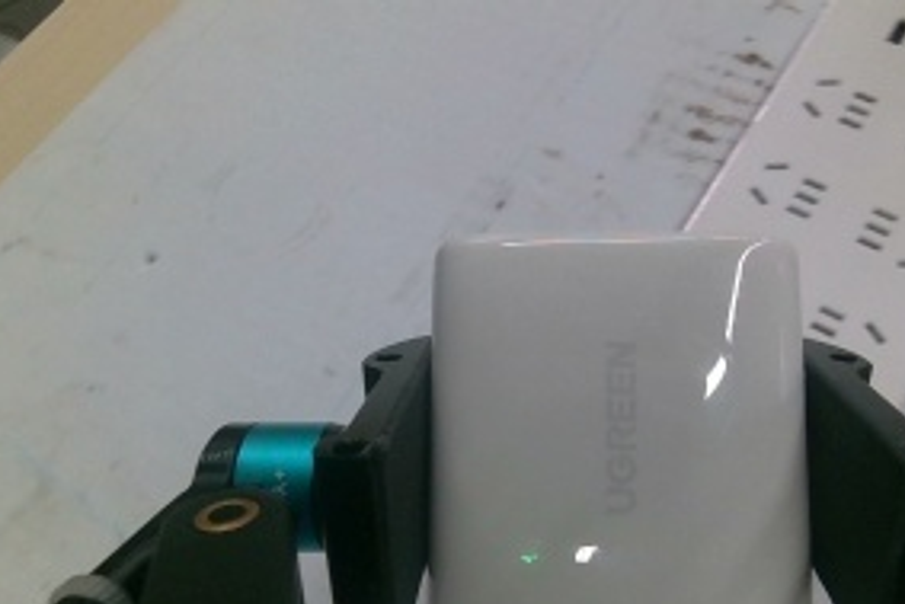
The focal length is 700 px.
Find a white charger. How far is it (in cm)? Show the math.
Location: (625, 525)
Endpoints: (436, 437), (804, 437)
Apparent span = 804 − 436 = 368 px
Physical span ≈ 4.9 cm
Depth = focal length × physical span / apparent span = 700 × 4.9 / 368 = 9.3 cm
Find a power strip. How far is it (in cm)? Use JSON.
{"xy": [874, 161], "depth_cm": 23.6}
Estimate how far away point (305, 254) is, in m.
0.282
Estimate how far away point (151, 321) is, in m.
0.279
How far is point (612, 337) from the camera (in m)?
0.091
